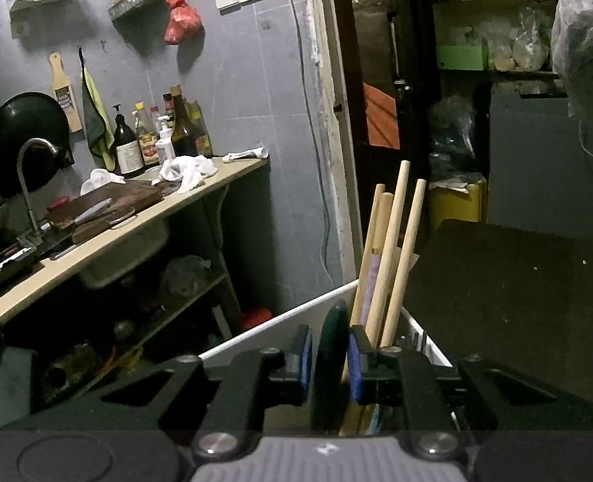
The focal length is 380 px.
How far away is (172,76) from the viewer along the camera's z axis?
1.183m

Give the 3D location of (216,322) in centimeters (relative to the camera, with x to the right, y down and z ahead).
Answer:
(-29.9, 29.9, 135.6)

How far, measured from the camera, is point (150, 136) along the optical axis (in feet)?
3.994

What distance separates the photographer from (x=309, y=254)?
3.923 feet

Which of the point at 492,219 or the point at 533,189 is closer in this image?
the point at 533,189

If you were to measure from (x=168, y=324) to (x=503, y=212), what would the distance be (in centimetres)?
117.8

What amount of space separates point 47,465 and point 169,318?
3.771ft

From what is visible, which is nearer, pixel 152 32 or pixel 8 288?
pixel 8 288

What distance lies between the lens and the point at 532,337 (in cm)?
34.0

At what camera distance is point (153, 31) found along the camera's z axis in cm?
113.3

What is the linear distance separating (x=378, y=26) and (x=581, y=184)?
1.102 metres

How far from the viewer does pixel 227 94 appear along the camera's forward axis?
1.090 metres

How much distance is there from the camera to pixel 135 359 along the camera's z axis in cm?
103.9

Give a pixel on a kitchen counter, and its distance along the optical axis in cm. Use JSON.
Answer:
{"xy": [86, 246], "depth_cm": 76.9}

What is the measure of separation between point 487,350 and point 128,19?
4.804ft

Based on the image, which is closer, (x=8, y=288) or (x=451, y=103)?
(x=8, y=288)

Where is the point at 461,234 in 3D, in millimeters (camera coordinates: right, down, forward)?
(259, -10, 555)

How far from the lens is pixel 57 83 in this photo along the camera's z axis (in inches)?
39.91
